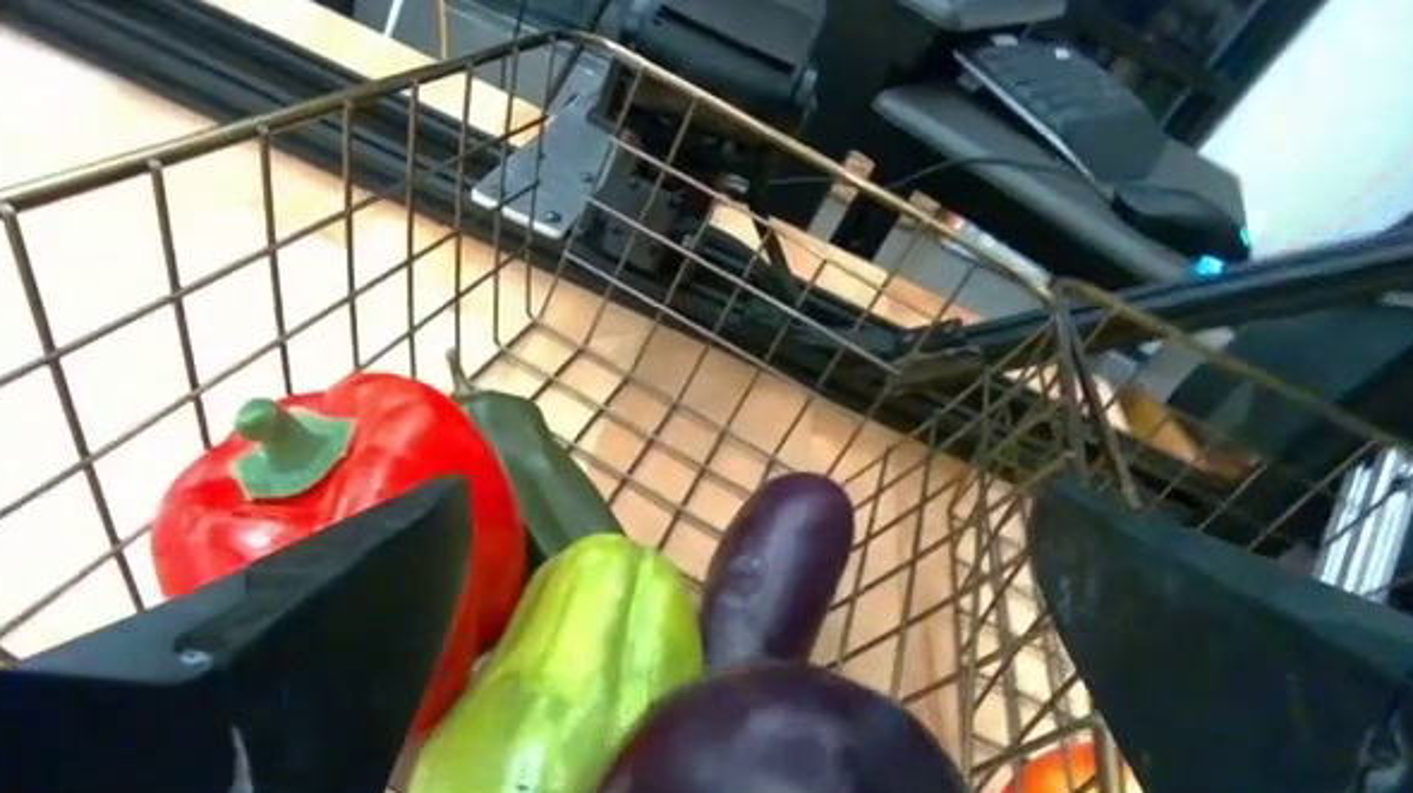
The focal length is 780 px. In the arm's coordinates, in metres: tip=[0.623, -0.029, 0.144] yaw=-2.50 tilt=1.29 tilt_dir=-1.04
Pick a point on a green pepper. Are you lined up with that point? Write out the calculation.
Green pepper: at (590, 650)
Where the gripper would land if it went straight down: (589, 758)
Error right in the picture: about -0.002 m
Error up in the picture: about 0.024 m
Picture right, in the arm's axes = (cos(yaw), sin(yaw)) = (cos(-2.50), sin(-2.50)) = (-0.801, -0.598)
Picture up, in the arm's axes = (-sin(yaw), cos(yaw)) = (0.598, -0.801)
Move = error right * picture right + error up * picture up = -0.002 * (-0.801, -0.598) + 0.024 * (0.598, -0.801) = (0.016, -0.018) m
Target = tip + move = (0.623, -0.029) + (0.016, -0.018) = (0.639, -0.047) m
Length of the move = sqrt(0.016^2 + (-0.018)^2) = 0.024 m
Lined up (within 0.02 m)? 0.024 >= 0.02, so no
